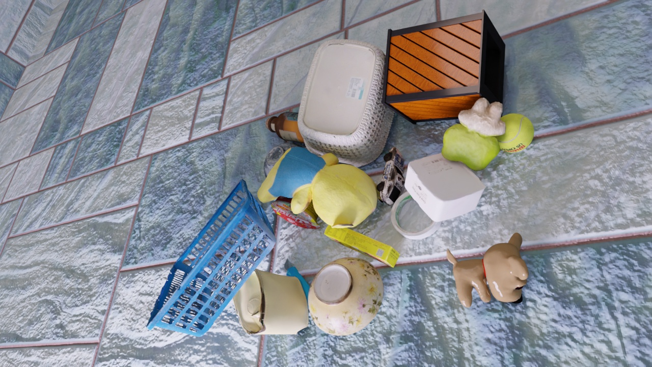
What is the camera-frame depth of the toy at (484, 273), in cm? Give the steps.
Edge pixels: (455, 283), (526, 265)
Physical span across the line of sight ≈ 10.9 cm
Apparent span = √((526 - 455)² + (283 - 265)²) = 73 px
Focal length ≈ 470 px
Distance = focal length × physical span / apparent span = 470 × 10.9 / 73 = 70.2 cm
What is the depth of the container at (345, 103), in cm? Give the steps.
Edge pixels: (345, 39), (346, 163)
Physical span across the line of sight ≈ 24.9 cm
Apparent span = √((346 - 345)² + (163 - 39)²) = 124 px
Distance = focal length × physical span / apparent span = 470 × 24.9 / 124 = 94.4 cm
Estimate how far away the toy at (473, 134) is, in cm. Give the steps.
Edge pixels: (499, 102), (471, 169)
Physical span across the line of sight ≈ 11.9 cm
Apparent span = √((499 - 471)² + (169 - 102)²) = 73 px
Distance = focal length × physical span / apparent span = 470 × 11.9 / 73 = 76.6 cm
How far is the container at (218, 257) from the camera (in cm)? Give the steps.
Edge pixels: (253, 196), (149, 329)
Physical span across the line of sight ≈ 32.3 cm
Apparent span = √((253 - 149)² + (329 - 196)²) = 169 px
Distance = focal length × physical span / apparent span = 470 × 32.3 / 169 = 89.8 cm
